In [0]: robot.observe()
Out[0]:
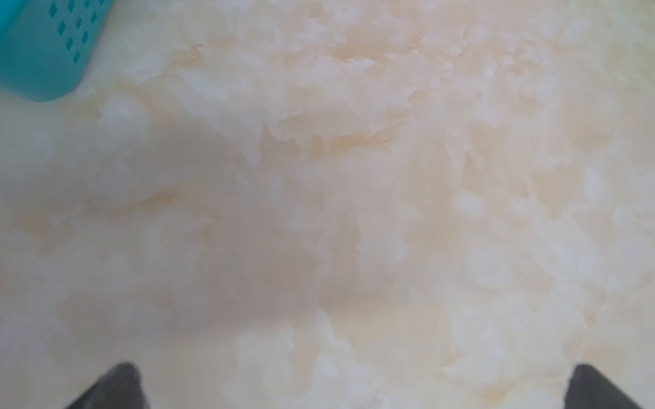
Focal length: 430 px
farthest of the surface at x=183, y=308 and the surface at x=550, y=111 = the surface at x=550, y=111
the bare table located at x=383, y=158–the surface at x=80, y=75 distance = 6.2 in
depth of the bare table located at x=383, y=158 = 9.1 in
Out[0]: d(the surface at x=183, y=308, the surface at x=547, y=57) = 9.5 in
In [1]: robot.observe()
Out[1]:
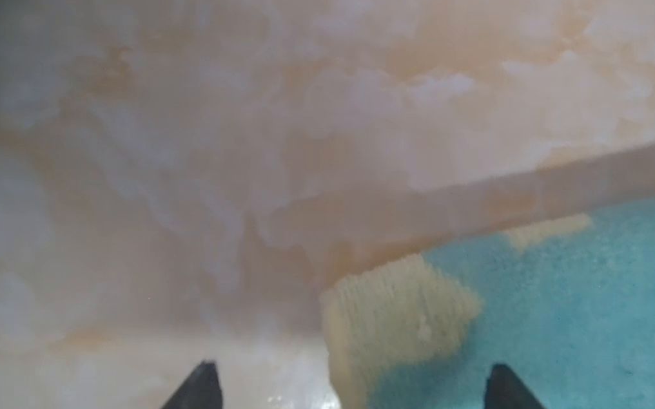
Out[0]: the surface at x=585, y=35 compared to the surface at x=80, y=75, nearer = the surface at x=80, y=75
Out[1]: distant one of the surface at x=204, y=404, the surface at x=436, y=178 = the surface at x=436, y=178
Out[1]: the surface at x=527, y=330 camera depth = 4.7 in
